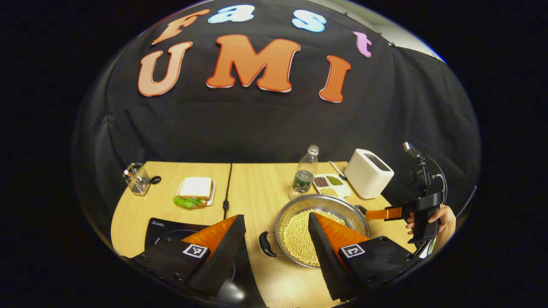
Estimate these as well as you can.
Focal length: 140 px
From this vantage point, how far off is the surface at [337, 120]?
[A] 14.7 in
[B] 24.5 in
B
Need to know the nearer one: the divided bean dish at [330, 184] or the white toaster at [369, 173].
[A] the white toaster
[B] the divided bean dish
A
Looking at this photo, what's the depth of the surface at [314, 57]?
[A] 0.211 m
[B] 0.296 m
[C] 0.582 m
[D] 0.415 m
D
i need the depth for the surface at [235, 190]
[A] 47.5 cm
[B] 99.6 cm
A
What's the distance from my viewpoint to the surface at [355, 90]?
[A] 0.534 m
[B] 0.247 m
A
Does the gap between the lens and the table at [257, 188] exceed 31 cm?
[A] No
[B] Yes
B
